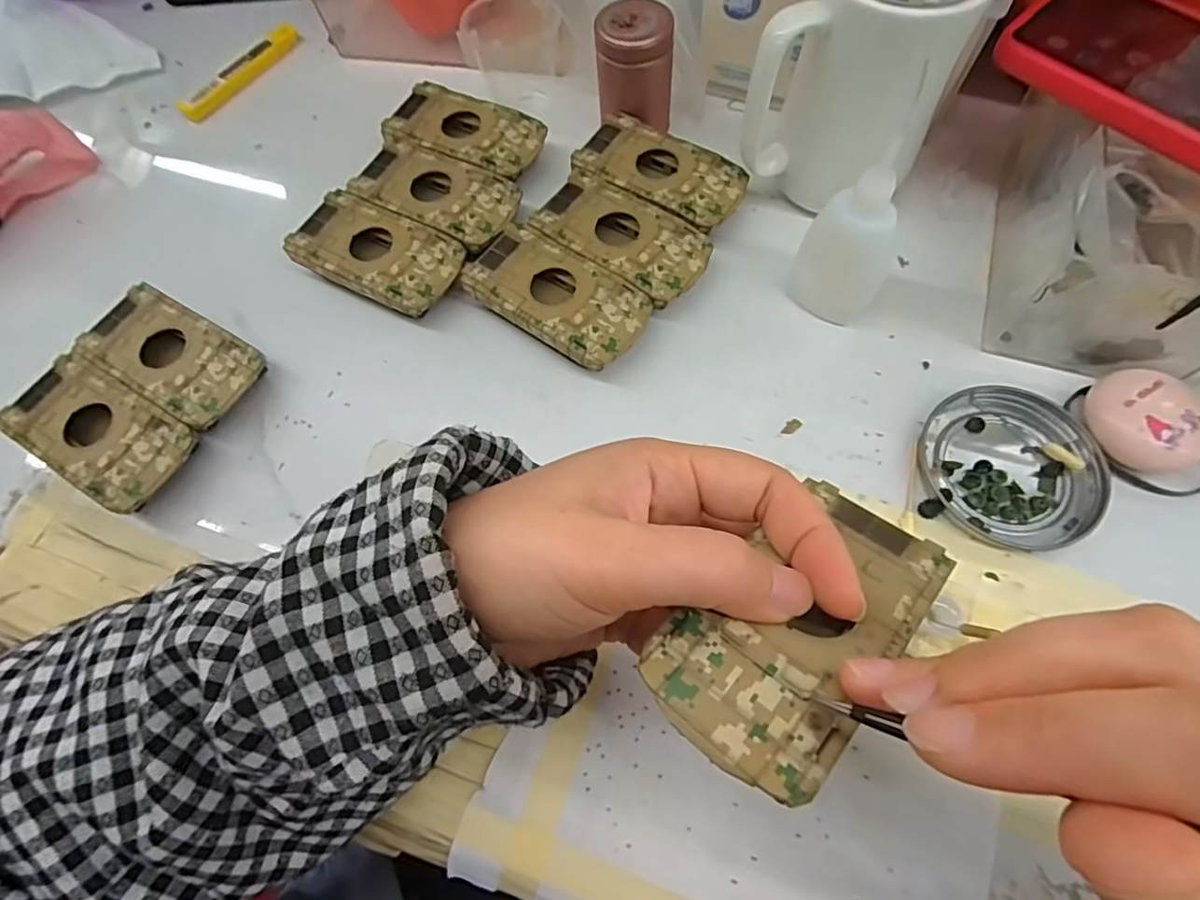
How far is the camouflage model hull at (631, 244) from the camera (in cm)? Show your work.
Edge pixels: (558, 191), (697, 280)
Physical span ≈ 9.2 cm
Span in pixels = sqrt((697 - 558)^2 + (280 - 191)^2) = 165 px
Focal length ≈ 590 px
Depth = focal length * physical span / span in pixels = 590 * 9.2 / 165 = 32.9 cm
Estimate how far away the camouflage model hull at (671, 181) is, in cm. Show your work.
Edge pixels: (589, 139), (738, 205)
Physical span ≈ 9.5 cm
Span in pixels = sqrt((738 - 589)^2 + (205 - 139)^2) = 163 px
Depth = focal length * physical span / span in pixels = 590 * 9.5 / 163 = 34.4 cm
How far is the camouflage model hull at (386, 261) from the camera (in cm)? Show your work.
Edge pixels: (304, 222), (450, 287)
Physical span ≈ 9.1 cm
Span in pixels = sqrt((450 - 304)^2 + (287 - 222)^2) = 160 px
Depth = focal length * physical span / span in pixels = 590 * 9.1 / 160 = 33.6 cm
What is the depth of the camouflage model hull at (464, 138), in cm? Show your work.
Edge pixels: (395, 110), (541, 150)
Physical span ≈ 9.5 cm
Span in pixels = sqrt((541 - 395)^2 + (150 - 110)^2) = 151 px
Depth = focal length * physical span / span in pixels = 590 * 9.5 / 151 = 37.1 cm
